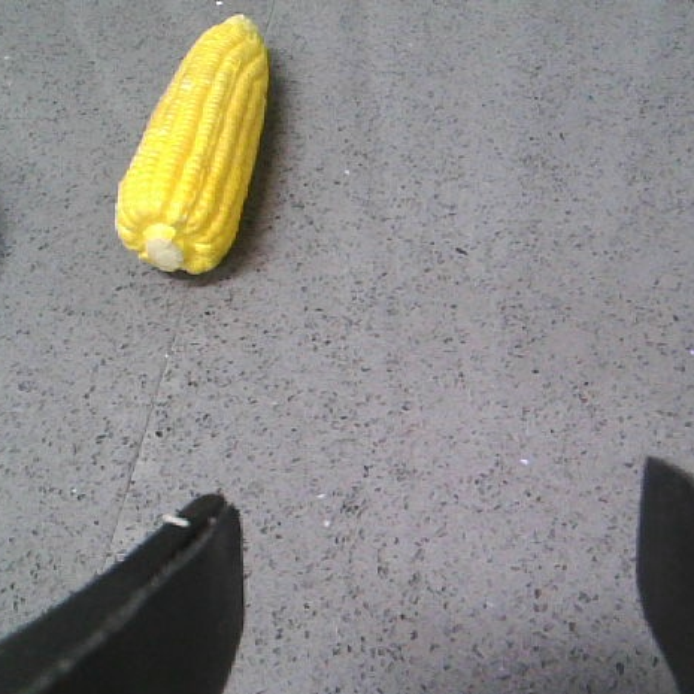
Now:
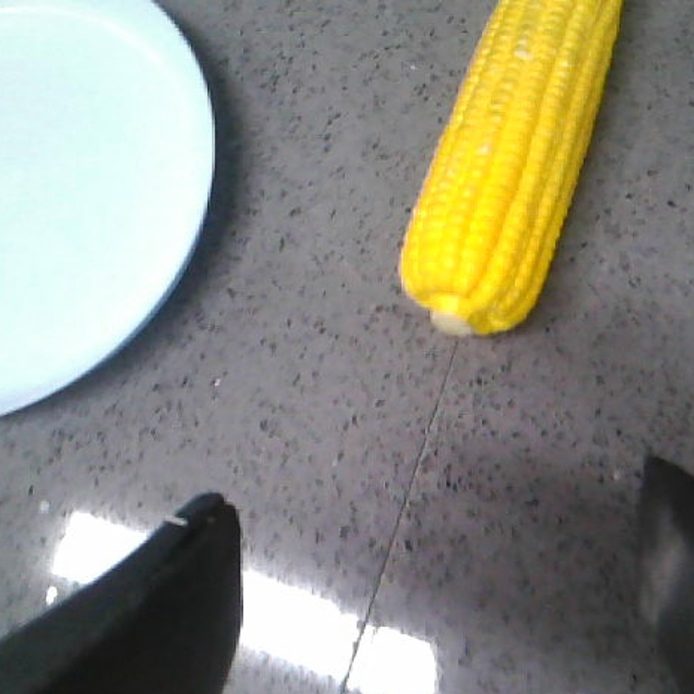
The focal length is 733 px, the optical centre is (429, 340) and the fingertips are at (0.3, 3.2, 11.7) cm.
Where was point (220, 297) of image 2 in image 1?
out of view
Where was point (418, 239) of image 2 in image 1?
[130, 193]
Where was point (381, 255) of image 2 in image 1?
[116, 256]
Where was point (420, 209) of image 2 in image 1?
[129, 178]
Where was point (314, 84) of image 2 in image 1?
[54, 173]
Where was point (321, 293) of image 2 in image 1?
[68, 290]
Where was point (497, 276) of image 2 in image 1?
[198, 213]
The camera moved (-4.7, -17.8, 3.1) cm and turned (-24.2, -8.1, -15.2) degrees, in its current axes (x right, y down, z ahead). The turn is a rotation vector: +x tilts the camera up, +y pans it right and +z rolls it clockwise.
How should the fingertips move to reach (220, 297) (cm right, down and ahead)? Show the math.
Match in image 1: out of view, so can't triangulate
Depth by eye ≈ 27.6 cm
Right of the camera = (x - centre x) * depth / focal length = (220 - 429) * 27.6 / 733 = -7.9 cm
Down from the camera = (y - centre y) * depth / focal length = (297 - 340) * 27.6 / 733 = -1.6 cm
Offset = (right, down, depth) - fingertips = (-7.9, -1.6, 27.6) - (0.3, 3.2, 11.7) = (-8.2, -4.8, 15.9) cm
If I closed now, would that point be between the fingertips? no
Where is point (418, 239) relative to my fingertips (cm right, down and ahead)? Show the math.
Match in image 1: (130, 193)
Lens distortion: small
Corrected for the turn = (130, 193) rotated by (24.2, 8.1, 15.2) degrees = (296, -243)
Parallax in y = -243 - 239 = -482 px
Pixels from centre = -243 - 340 = -583 px
Depth = (focal length * move down - pixels from centre * move ahead) / parallax = (733 * (-17.8) - (-583) * 3.1) / (-482) = (-13047.4 - (-1807.3)) / (-482) = -11240.1 / (-482) = 23.3 cm
Right of the camera = (x - centre x) * depth / focal length = (418 - 429) * 23.3 / 733 = -0.3 cm
Down from the camera = (y - centre y) * depth / focal length = (239 - 340) * 23.3 / 733 = -3.2 cm
Offset = (right, down, depth) - fingertips = (-0.3, -3.2, 23.3) - (0.3, 3.2, 11.7) = (-0.6, -6.4, 11.6) cm
If I closed now, would that point be between the fingertips? no
